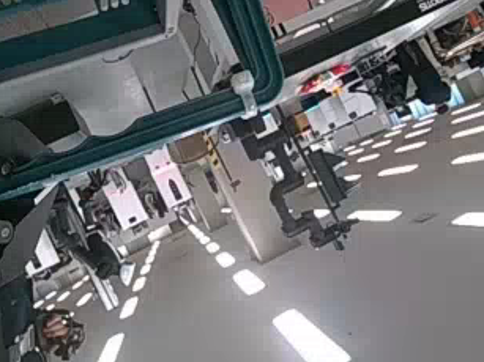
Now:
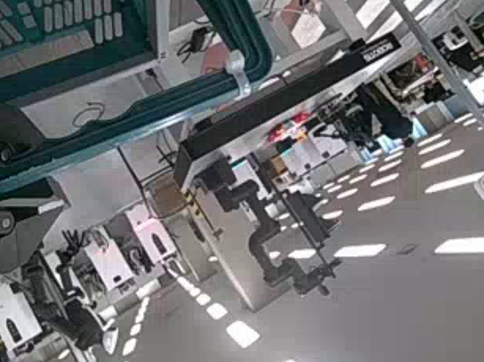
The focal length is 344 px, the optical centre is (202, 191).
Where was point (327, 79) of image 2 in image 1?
[373, 29]
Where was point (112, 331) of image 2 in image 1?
[129, 265]
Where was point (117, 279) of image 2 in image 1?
[132, 220]
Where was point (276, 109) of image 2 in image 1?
[314, 59]
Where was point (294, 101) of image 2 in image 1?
[332, 52]
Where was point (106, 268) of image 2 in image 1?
[122, 209]
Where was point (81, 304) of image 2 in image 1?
[101, 238]
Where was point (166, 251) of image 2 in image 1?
[181, 197]
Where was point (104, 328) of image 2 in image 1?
[122, 261]
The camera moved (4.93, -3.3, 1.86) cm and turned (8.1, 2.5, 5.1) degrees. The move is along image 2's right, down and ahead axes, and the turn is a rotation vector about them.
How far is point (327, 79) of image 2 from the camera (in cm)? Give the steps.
Same point in image 1: (373, 29)
Lens distortion: small
Without the rotation = (373, 29) rotated by (-8.1, -2.5, -5.1) degrees = (334, 75)
Disparity in x = 334 − 327 = 7 px, too small to triangulate
Estimated depth ≈ 155.5 cm
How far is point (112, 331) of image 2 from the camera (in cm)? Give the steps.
Same point in image 1: (129, 265)
Lens distortion: small
Without the rotation = (129, 265) rotated by (-8.1, -2.5, -5.1) degrees = (119, 326)
Disparity in x = 119 − 112 = 7 px, too small to triangulate
Estimated depth ≈ 234.3 cm
